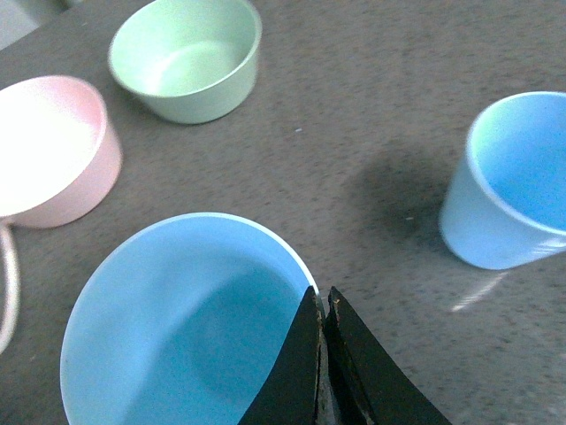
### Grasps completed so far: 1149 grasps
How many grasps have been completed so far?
So far, 1149 grasps have been completed.

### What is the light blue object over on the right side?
A cup

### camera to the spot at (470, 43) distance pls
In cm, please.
29.9 centimetres.

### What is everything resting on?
A dark speckled surface

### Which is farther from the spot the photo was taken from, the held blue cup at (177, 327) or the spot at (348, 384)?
The held blue cup at (177, 327).

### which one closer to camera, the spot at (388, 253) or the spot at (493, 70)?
The spot at (388, 253).

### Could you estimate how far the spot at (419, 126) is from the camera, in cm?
26.9 centimetres.

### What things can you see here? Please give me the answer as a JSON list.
["light blue cup at the gripper", "light blue cup on the right", "pale green cup", "pale pink cup", "black gripper", "dark speckled surface"]

